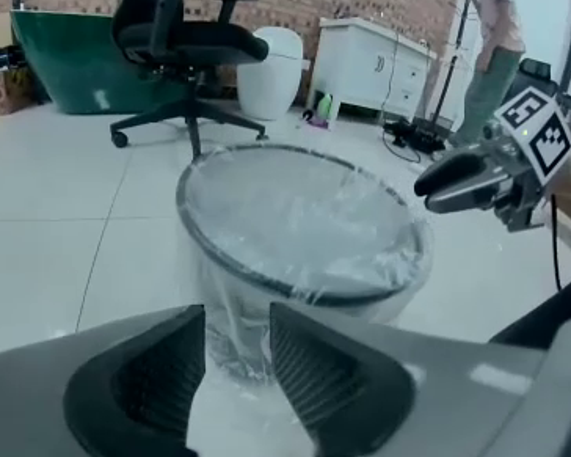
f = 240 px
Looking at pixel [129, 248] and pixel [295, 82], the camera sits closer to pixel [129, 248].
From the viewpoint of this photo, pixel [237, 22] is 140.8 centimetres away.
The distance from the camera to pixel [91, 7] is 88.5 centimetres.
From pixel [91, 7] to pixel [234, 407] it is 228.7 centimetres.
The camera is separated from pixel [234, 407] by 29.0 centimetres.
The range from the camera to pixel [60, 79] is 76.6 centimetres.
